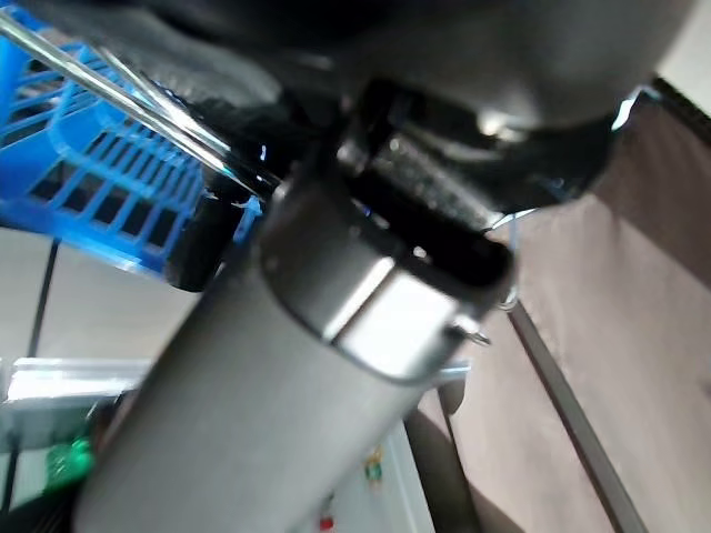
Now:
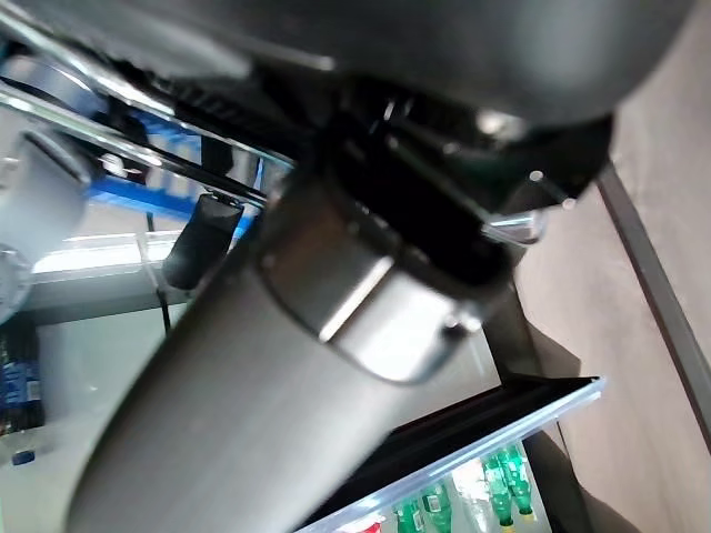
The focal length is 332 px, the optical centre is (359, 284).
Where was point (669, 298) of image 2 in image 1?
[608, 464]
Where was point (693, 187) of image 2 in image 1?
[610, 353]
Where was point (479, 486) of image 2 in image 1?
out of view
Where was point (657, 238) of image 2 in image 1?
[586, 399]
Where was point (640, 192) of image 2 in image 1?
[564, 354]
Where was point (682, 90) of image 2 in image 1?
[587, 270]
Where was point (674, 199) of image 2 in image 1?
[596, 363]
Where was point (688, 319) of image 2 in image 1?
[630, 489]
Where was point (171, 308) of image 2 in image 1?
[22, 459]
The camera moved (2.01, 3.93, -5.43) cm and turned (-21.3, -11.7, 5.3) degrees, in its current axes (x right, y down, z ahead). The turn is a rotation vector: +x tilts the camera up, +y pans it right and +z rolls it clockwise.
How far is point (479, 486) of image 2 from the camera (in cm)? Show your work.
In image 1: out of view, so can't triangulate
Depth: about 63.4 cm
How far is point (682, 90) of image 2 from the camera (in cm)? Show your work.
In image 1: (587, 270)
Lens distortion: too large to triangulate
Depth: about 65.7 cm
